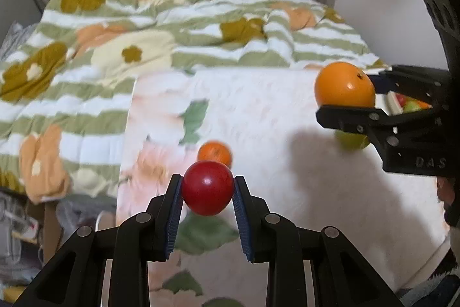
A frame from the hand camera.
Q: The green apple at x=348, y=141 doesn't move. Which way, right or left, does the red tomato at x=207, y=185 need to travel in the image to reach it?
A: right
Q: Compared to the orange at x=341, y=84, does the red tomato at x=207, y=185 lie to the left or the right in this wrist-camera image?
A: left
Q: Judging by the image, which way, down or up, should the green apple go to reach the orange at x=341, y=84?
A: up
Q: Is the measured width of the red tomato at x=207, y=185 below 50 mm? Answer yes or no.
A: Yes
Q: The orange at x=341, y=84 doesn't move. Which direction in the frame, up or down, does the red tomato at x=207, y=185 have to travel to reach it?
A: up
Q: What is the depth of the green apple relative to the red tomato at x=207, y=185, as seen from the camera: farther or closer?
A: farther
